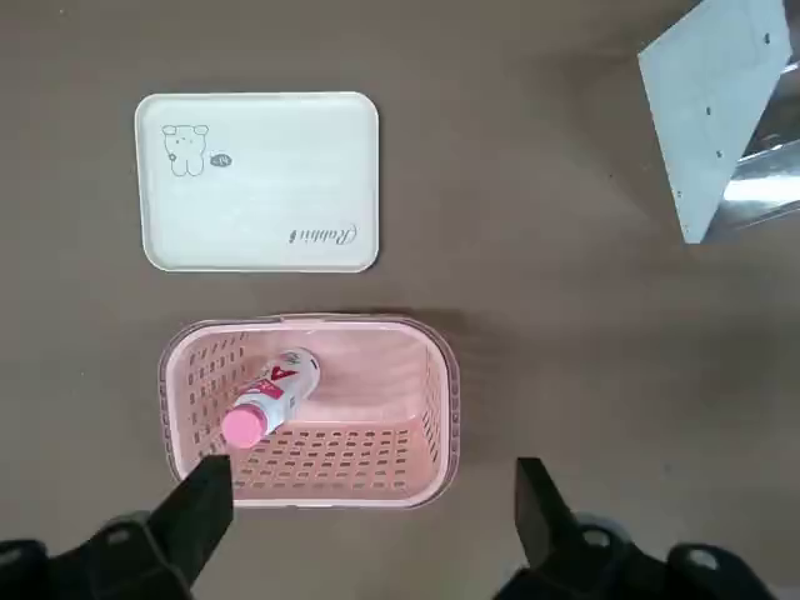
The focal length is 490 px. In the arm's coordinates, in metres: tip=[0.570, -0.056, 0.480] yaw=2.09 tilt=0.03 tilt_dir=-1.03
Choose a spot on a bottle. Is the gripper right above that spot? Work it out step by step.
Bottle: at (268, 400)
Where the gripper would land: (412, 298)
Error right in the image: about -0.142 m
Error up in the image: about -0.085 m
Image right, in the arm's axes = (cos(yaw), sin(yaw)) = (cos(2.09), sin(2.09)) = (-0.496, 0.868)
Image up, in the arm's axes = (-sin(yaw), cos(yaw)) = (-0.868, -0.496)
Move = error right * image right + error up * image up = -0.142 * (-0.496, 0.868) + (-0.085) * (-0.868, -0.496) = (0.144, -0.081) m
Target = tip + move = (0.570, -0.056) + (0.144, -0.081) = (0.714, -0.137) m
Distance to move = sqrt(0.144^2 + (-0.081)^2) = 0.165 m
Lined up (within 0.02 m)? 0.165 >= 0.02, so no
